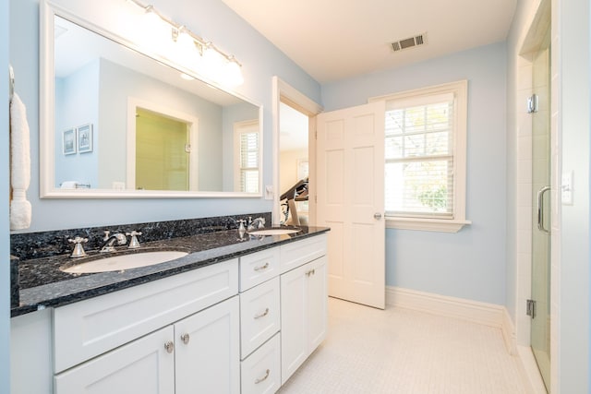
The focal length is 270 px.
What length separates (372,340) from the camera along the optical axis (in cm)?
211

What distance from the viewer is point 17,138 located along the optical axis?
566 millimetres

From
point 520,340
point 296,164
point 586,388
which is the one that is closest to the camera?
point 586,388

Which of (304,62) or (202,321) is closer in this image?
(202,321)

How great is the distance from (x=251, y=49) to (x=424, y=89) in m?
1.73

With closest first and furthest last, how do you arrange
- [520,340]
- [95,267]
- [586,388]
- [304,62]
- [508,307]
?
[586,388] < [95,267] < [520,340] < [508,307] < [304,62]

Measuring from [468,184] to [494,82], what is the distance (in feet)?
3.04

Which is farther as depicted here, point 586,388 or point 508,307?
point 508,307

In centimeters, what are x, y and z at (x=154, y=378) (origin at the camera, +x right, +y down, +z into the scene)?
(-45, 59, 86)

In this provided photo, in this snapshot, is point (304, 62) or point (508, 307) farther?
point (304, 62)

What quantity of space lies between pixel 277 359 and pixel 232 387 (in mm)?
361

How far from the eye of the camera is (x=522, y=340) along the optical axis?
1.81 m

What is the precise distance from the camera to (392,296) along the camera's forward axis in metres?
2.83

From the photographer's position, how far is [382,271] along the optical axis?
2674mm

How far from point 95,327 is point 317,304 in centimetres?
140

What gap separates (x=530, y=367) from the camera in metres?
1.62

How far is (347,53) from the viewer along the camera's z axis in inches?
100

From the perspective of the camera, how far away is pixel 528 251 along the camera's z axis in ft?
5.79

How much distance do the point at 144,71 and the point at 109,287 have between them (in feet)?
3.90

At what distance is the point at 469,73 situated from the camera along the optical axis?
2.48 m

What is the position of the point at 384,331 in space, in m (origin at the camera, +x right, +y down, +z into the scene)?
(0.76, 1.15, 2.26)

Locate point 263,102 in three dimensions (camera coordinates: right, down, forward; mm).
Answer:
(-269, -794, 2238)

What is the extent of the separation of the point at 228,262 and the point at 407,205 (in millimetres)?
2219
